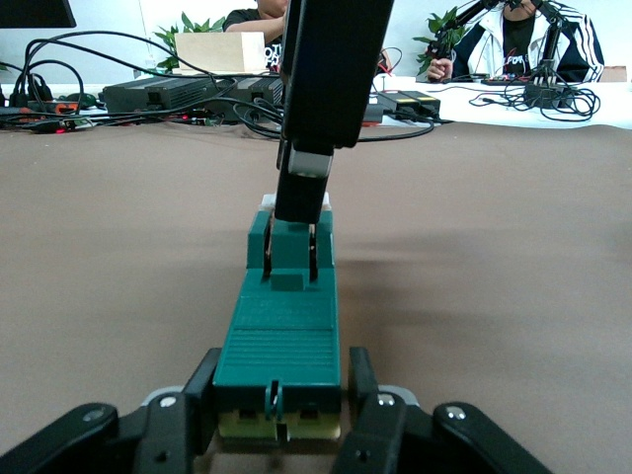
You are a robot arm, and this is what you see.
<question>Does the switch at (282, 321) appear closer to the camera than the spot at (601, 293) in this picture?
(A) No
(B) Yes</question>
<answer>(B)</answer>
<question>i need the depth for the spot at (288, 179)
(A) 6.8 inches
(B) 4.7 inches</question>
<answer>(A)</answer>
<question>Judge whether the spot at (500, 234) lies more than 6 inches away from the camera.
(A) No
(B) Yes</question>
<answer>(B)</answer>
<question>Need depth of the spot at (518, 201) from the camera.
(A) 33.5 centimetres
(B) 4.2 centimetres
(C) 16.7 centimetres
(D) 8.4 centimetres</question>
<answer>(A)</answer>
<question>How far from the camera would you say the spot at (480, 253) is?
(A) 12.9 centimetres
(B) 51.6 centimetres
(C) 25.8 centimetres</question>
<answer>(C)</answer>
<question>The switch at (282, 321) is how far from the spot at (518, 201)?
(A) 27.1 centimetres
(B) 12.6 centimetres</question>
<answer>(A)</answer>
